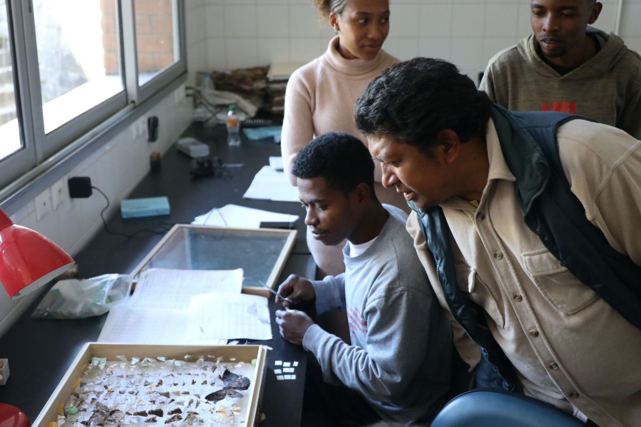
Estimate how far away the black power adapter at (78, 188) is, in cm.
198.7
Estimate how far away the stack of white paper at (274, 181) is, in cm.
255.5
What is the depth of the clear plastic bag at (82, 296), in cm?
165.4
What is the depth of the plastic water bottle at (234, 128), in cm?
327.1
